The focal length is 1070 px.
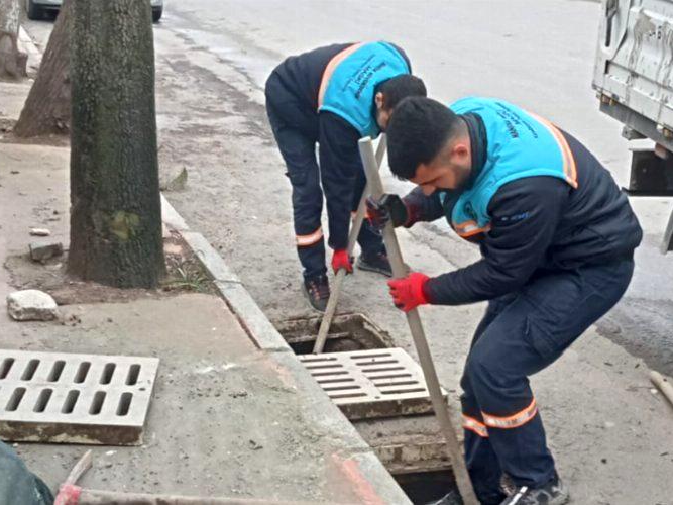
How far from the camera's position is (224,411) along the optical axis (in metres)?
3.96

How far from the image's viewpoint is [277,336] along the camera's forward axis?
4.68 metres

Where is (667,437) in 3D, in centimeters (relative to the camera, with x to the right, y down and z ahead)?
(139, 78, 445)

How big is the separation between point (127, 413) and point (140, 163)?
1.62 meters

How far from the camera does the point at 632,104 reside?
544cm

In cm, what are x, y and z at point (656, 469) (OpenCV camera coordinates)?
(127, 86, 421)

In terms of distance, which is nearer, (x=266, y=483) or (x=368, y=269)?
(x=266, y=483)

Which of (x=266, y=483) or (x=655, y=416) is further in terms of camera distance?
(x=655, y=416)

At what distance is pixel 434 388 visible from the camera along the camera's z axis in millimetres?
3917

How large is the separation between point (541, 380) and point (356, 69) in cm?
172

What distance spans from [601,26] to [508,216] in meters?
2.91

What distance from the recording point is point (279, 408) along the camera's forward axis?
158 inches

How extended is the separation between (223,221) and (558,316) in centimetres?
388

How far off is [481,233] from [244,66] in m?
10.3

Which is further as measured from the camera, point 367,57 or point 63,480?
point 367,57

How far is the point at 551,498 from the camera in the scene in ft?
12.5

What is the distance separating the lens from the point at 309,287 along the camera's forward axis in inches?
230

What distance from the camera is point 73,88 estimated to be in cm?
506

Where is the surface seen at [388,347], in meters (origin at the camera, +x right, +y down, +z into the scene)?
(0.26, 0.47, 5.27)

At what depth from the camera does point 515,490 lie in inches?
149

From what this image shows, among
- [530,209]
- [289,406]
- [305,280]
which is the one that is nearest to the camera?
[530,209]

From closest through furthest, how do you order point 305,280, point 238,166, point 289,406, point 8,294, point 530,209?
1. point 530,209
2. point 289,406
3. point 8,294
4. point 305,280
5. point 238,166

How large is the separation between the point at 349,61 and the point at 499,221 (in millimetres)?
2033
